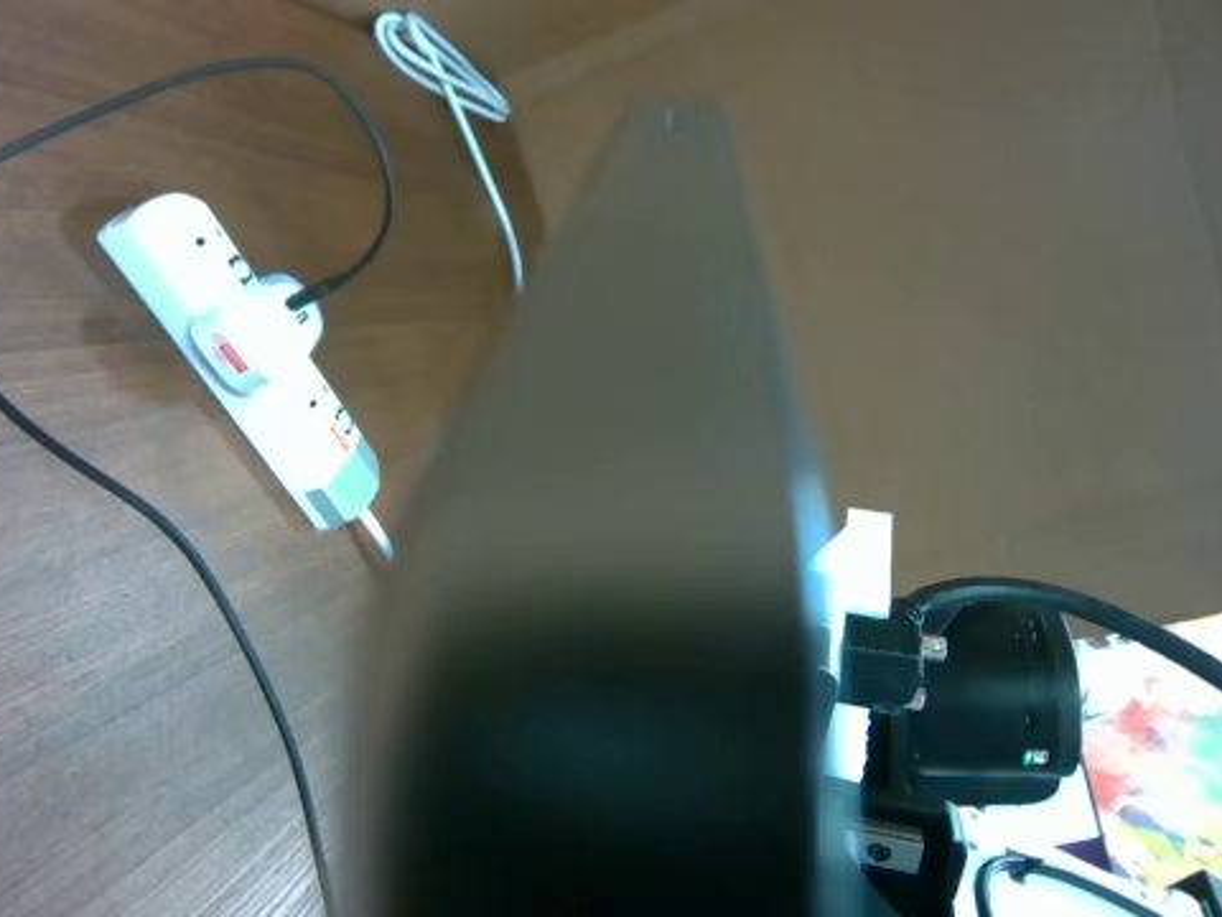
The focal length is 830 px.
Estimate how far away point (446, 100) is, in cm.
77.9
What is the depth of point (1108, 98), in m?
0.761
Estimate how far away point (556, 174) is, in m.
0.901
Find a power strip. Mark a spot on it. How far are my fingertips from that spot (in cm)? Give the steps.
Where the fingertips would meet: at (687, 753), depth ~ 9.5 cm
Power strip: at (245, 340), depth ~ 42.6 cm
Forward = object depth - fingertip depth = 42.6 - 9.5 = 33.1 cm
Right of the fingertips ~ -23.3 cm
Down from the fingertips ~ -9.7 cm
Total distance = sqrt(forward**2 + right**2 + down**2) = sqrt(33.1**2 + (-23.3)**2 + (-9.7)**2) = 41.6 cm
